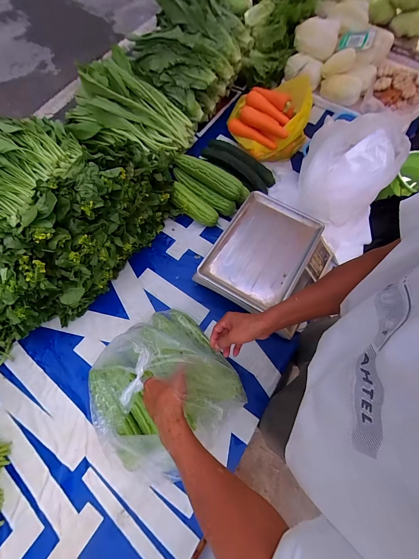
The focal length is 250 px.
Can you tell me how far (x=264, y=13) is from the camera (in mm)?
1102

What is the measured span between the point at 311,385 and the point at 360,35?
1443mm

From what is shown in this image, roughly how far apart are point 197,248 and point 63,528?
76.6cm

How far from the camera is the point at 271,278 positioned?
68.4 cm

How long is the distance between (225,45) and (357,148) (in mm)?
607

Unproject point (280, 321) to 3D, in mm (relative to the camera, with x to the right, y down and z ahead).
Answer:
(134, 78, 469)

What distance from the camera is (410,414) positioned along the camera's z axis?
7.08 inches

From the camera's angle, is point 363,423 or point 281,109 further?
point 281,109

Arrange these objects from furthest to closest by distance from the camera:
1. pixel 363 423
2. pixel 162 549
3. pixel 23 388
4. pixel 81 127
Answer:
pixel 81 127 > pixel 23 388 > pixel 162 549 > pixel 363 423

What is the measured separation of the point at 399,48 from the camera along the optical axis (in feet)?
3.866

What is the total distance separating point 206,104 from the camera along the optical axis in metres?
1.020

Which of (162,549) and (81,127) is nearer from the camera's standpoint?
(162,549)

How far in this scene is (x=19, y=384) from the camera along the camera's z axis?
2.179ft

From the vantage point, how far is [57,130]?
848mm

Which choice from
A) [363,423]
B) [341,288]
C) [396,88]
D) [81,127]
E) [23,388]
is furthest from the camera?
[396,88]

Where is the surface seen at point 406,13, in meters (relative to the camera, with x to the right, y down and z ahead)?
(0.934, -1.262, 1.189)

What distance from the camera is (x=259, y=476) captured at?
1.103 metres

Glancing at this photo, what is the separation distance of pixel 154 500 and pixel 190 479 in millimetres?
395

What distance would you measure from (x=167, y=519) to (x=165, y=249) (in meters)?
0.696

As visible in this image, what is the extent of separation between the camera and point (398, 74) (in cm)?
103.4

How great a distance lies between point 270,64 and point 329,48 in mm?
239

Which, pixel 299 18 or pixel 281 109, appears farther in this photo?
pixel 299 18

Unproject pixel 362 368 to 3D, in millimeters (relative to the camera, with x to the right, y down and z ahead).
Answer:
(149, 86, 244)
